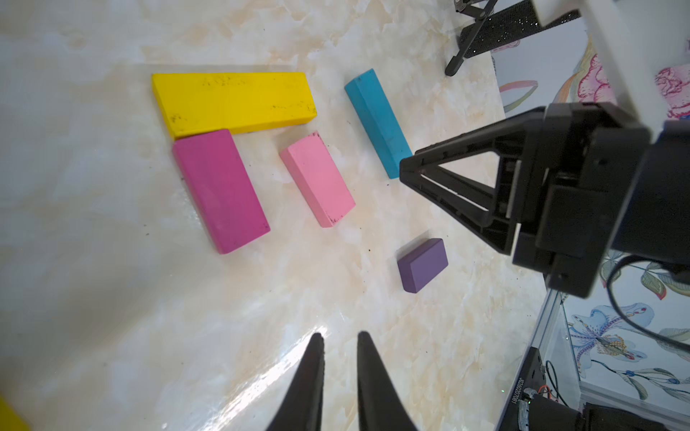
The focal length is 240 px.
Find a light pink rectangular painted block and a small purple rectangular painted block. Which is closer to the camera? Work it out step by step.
Light pink rectangular painted block: pixel (317, 179), depth ≈ 16.7 cm
Small purple rectangular painted block: pixel (422, 264), depth ≈ 22.9 cm
Compare the depths: 16.7 < 22.9
Closer to the camera: light pink rectangular painted block
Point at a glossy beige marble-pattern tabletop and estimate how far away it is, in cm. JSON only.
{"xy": [111, 316], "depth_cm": 11.1}
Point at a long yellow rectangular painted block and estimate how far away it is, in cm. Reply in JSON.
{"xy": [233, 100], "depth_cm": 13.7}
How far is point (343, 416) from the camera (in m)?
0.180
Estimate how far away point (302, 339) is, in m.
0.166
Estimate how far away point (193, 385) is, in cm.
12.7
